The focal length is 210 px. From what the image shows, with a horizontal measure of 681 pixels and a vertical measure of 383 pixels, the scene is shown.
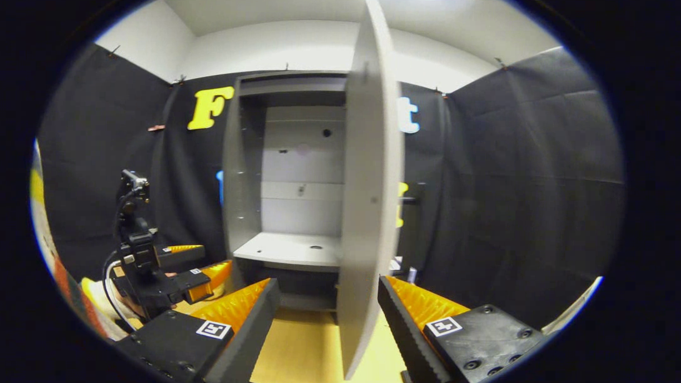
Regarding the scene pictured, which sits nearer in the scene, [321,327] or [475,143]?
[321,327]

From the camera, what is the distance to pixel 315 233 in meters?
0.778

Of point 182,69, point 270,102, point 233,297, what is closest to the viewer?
point 233,297

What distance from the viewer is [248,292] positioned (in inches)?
4.38

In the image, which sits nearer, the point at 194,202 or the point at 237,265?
the point at 237,265

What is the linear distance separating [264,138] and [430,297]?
0.797 meters

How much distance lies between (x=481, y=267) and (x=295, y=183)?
3.010 feet

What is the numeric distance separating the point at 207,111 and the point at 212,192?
49.8 cm

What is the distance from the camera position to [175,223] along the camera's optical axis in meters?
0.791

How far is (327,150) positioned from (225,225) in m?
0.479

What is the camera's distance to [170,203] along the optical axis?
78.8cm

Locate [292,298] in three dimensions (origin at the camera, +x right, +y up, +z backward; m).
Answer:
(-0.157, -0.414, -0.570)

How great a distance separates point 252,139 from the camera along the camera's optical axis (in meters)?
0.622

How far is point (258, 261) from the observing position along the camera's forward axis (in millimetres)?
717

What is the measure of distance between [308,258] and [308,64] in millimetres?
1076

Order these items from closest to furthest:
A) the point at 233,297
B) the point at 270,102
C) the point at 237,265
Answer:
the point at 233,297 → the point at 237,265 → the point at 270,102

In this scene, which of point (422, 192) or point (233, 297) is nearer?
point (233, 297)

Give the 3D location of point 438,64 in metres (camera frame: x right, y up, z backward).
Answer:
(0.695, 0.973, -0.976)

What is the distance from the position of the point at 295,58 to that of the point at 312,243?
108.9 cm

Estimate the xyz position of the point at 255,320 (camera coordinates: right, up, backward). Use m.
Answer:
(-0.045, -0.081, -0.080)

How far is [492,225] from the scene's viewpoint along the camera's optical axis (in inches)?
26.06

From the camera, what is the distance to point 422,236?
1014 mm

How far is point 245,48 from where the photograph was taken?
2.695 feet
